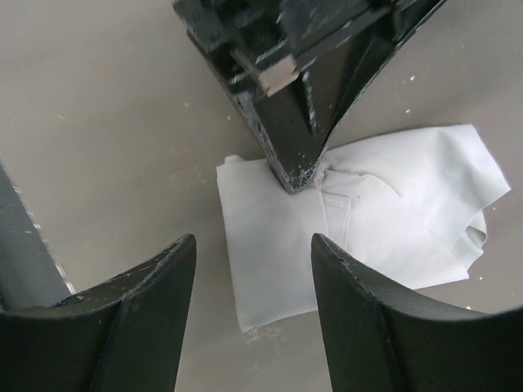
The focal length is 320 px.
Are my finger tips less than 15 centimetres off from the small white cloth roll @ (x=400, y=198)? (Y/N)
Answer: Y.
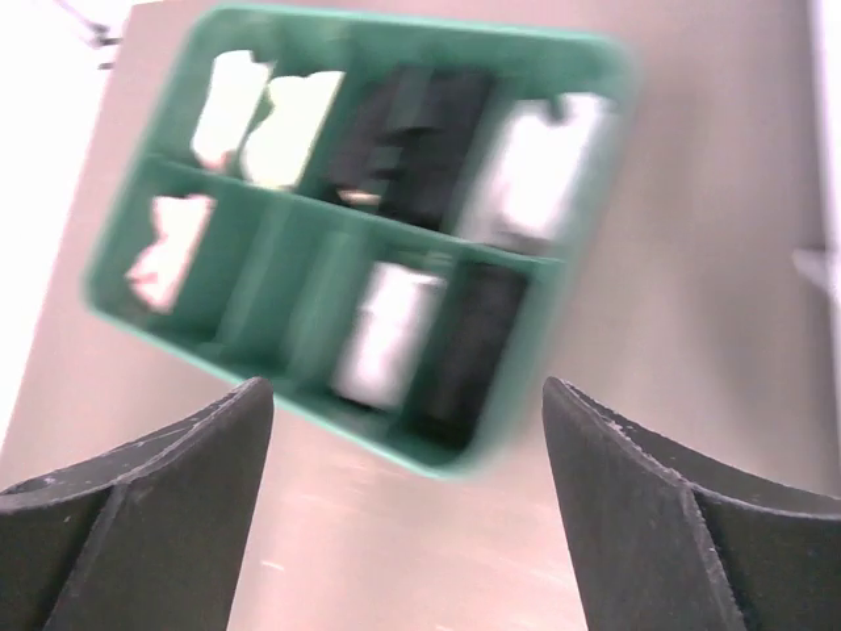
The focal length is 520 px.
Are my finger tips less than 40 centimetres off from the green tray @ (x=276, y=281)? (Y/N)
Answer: Y.
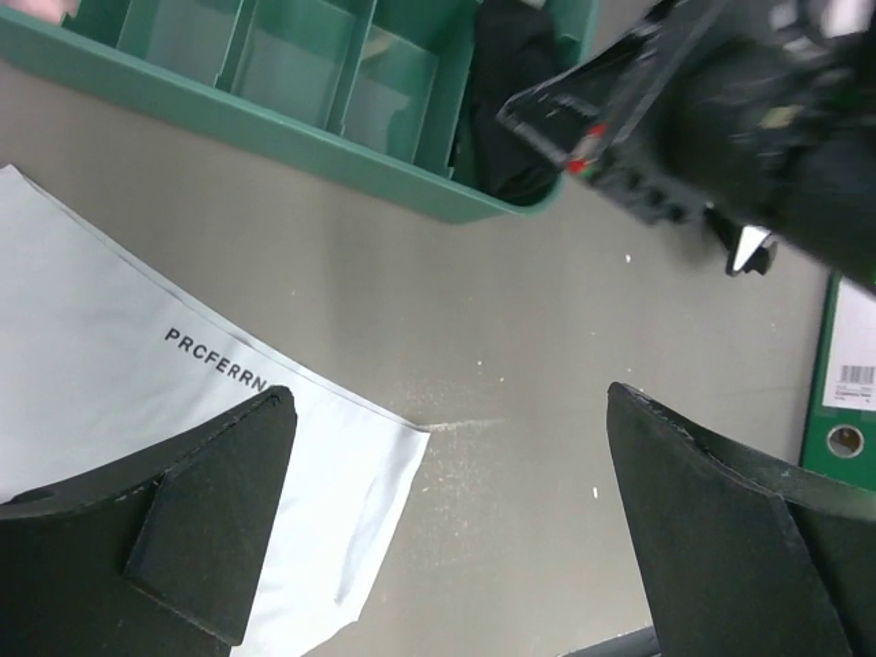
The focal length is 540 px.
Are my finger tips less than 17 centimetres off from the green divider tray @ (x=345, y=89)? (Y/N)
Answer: N.
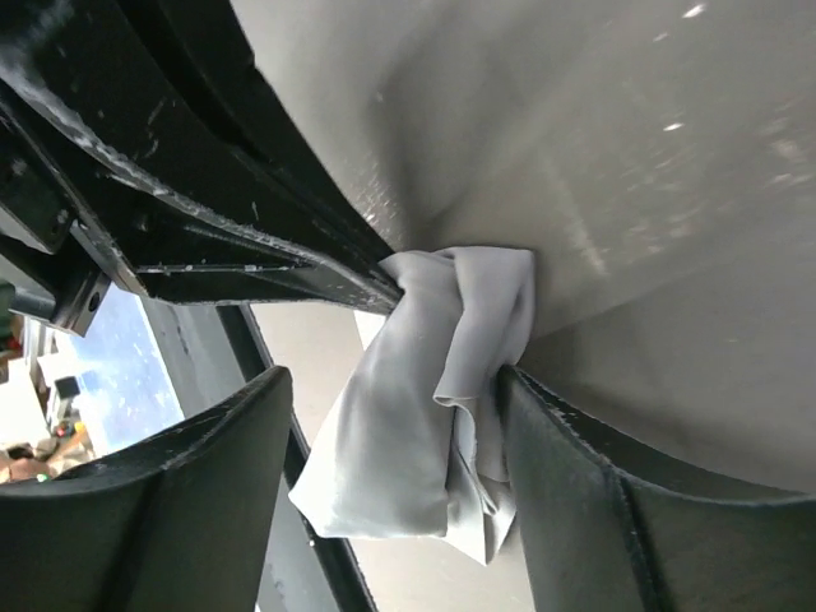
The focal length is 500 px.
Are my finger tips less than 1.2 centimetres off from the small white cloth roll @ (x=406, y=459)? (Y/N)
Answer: N.
